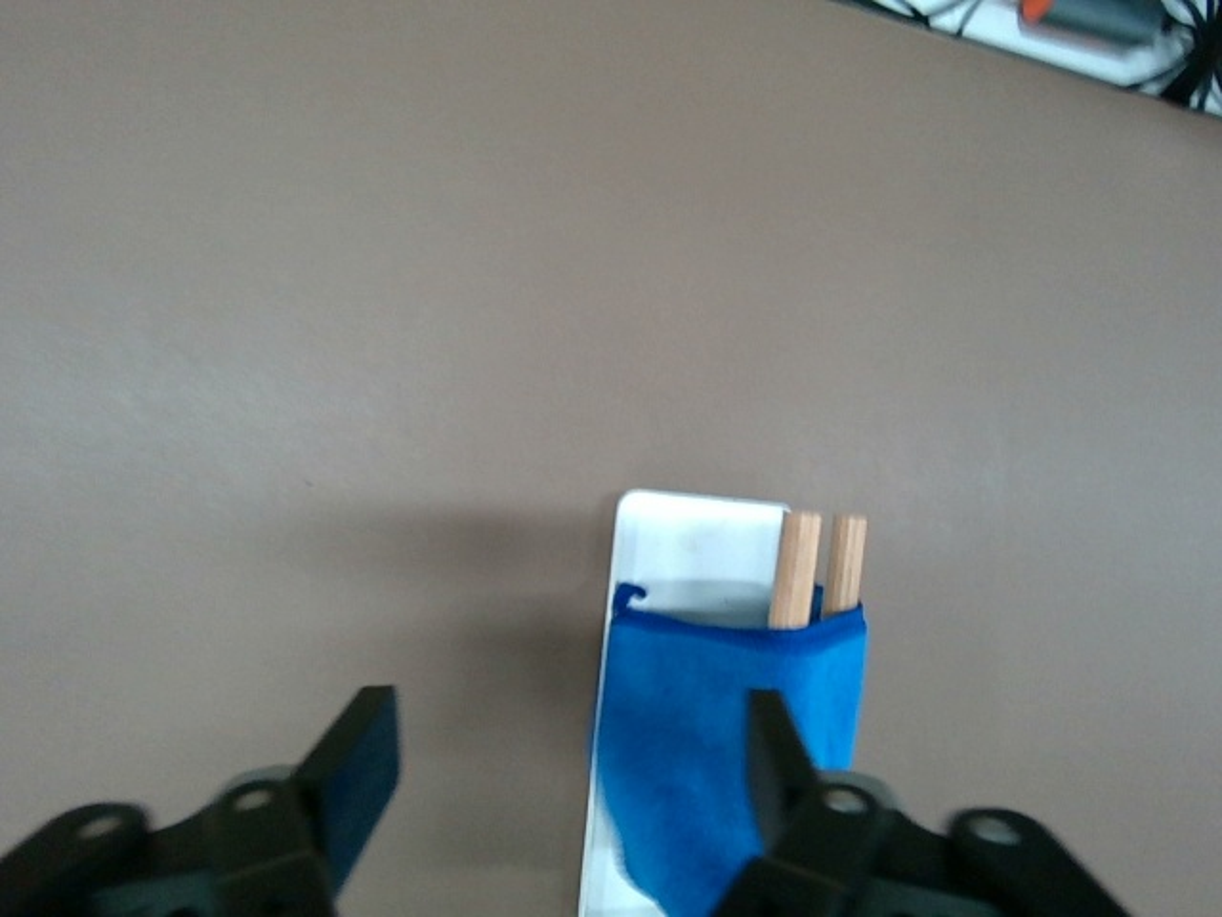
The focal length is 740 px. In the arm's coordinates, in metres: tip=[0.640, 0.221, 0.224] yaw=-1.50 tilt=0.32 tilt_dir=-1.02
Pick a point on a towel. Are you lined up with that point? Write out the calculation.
Towel: at (676, 679)
Spot straight below the gripper: (474, 613)
Offset right in the picture ≈ 0.083 m
Offset up in the picture ≈ -0.024 m
Picture right, in the arm's axes = (cos(yaw), sin(yaw)) = (cos(-1.50), sin(-1.50)) = (0.071, -0.997)
Picture up, in the arm's axes = (-sin(yaw), cos(yaw)) = (0.997, 0.071)
Move = offset right × picture right + offset up × picture up = 0.083 × (0.071, -0.997) + (-0.024) × (0.997, 0.071) = (-0.018, -0.084) m
Target = tip + move = (0.640, 0.221) + (-0.018, -0.084) = (0.622, 0.137) m
Distance to move = √((-0.018)² + (-0.084)²) = 0.086 m
Lined up (within 0.02 m)? 0.086 ≥ 0.02, so no
